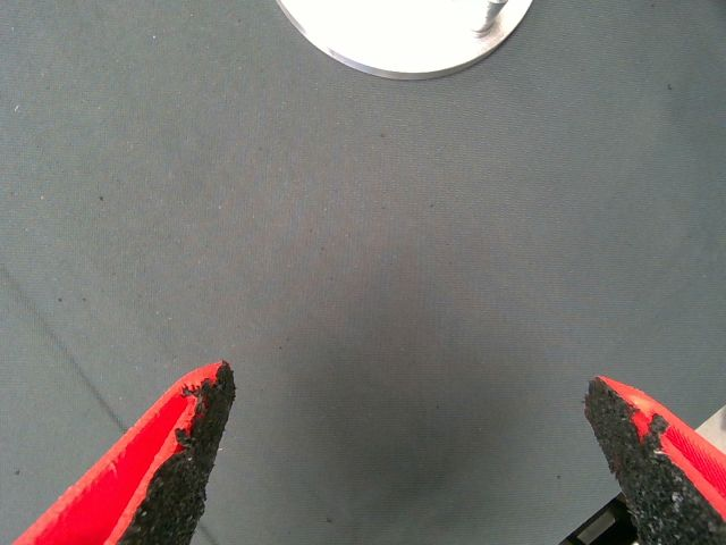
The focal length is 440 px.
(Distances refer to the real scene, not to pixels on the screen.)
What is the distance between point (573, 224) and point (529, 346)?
0.063 metres

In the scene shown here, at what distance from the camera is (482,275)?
0.675 feet

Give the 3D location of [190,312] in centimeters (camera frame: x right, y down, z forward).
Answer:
(-7.7, 1.5, 18.7)

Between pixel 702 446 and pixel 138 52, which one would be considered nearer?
pixel 702 446

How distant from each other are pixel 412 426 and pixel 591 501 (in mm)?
97

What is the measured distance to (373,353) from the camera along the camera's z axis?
19.8cm

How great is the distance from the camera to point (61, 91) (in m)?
0.182

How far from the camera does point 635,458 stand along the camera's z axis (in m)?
0.081

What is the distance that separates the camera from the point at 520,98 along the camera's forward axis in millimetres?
209

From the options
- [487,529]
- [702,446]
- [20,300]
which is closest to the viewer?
[702,446]

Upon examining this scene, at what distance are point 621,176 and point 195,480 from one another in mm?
224

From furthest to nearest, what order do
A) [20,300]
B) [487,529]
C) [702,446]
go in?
1. [487,529]
2. [20,300]
3. [702,446]

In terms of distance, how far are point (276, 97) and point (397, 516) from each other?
0.195m

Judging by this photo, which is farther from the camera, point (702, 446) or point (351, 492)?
point (351, 492)

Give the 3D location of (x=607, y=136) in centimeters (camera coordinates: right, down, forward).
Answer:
(11.6, -6.9, 21.5)

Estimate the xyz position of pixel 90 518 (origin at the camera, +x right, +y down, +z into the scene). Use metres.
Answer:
(-0.039, 0.034, 0.061)

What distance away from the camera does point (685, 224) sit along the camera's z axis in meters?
0.219

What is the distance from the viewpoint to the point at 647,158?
0.217m

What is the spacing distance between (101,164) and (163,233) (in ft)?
0.126

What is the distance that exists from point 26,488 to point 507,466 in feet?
0.677

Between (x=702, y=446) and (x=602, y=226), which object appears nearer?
(x=702, y=446)

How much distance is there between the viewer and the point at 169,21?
0.188 metres

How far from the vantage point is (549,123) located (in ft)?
0.692
